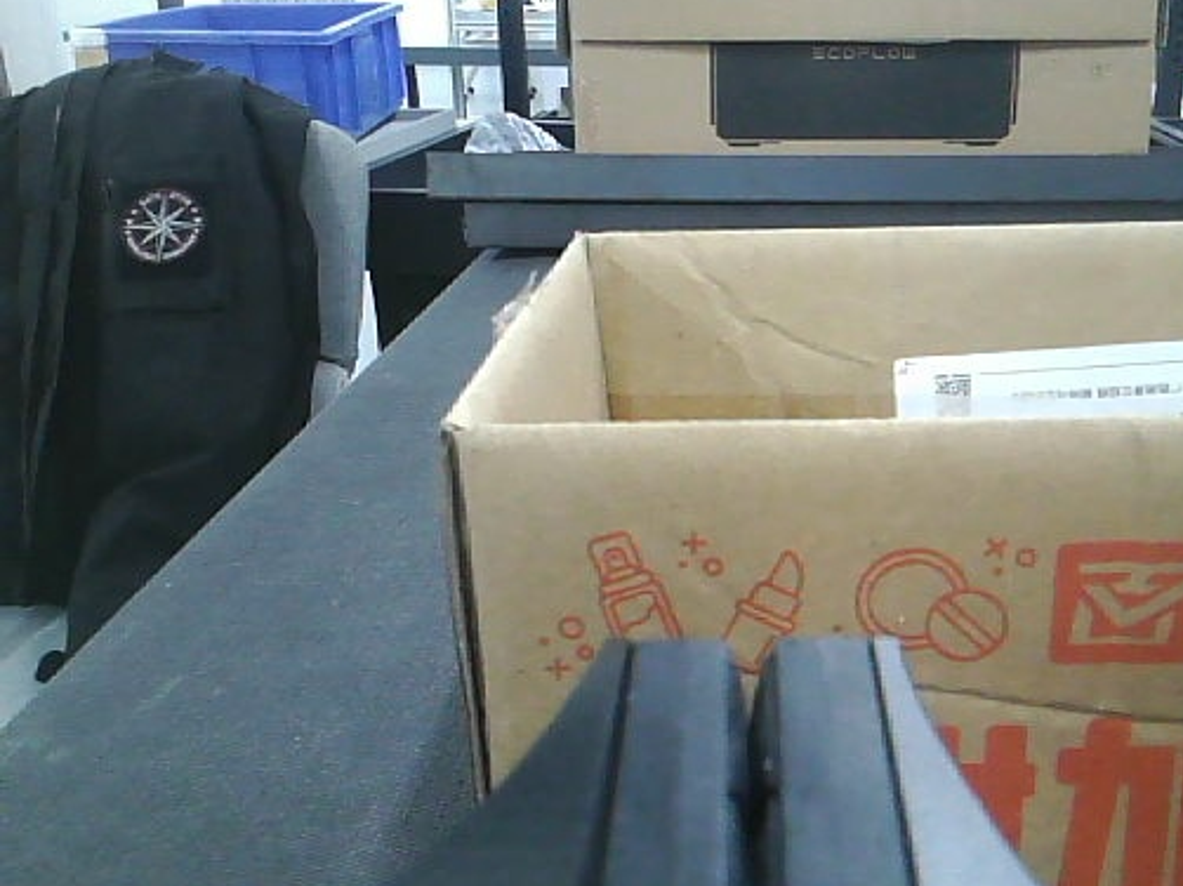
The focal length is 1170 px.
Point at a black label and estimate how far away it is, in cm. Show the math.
Position in the image: (866, 95)
Edge pixels: (715, 91), (1014, 91)
Size in pixels = 1014 - 715 = 299 px
Physical size: about 24.2 cm
Distance = focal length * physical size / size in pixels = 1170 * 24.2 / 299 = 94.7 cm
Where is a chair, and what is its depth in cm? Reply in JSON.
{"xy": [154, 321], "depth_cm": 108.3}
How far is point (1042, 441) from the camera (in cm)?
19.3
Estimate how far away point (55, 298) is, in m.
1.071
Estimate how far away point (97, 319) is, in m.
1.082
